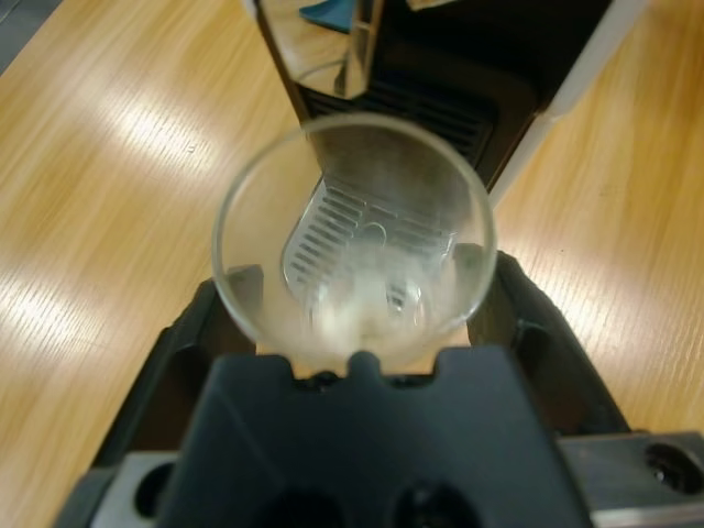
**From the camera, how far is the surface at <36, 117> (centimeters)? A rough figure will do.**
25

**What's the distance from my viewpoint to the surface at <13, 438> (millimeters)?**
193

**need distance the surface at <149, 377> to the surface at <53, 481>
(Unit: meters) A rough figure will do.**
0.20

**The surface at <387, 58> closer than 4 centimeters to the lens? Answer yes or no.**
no

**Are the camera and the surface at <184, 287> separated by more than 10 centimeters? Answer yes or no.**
yes

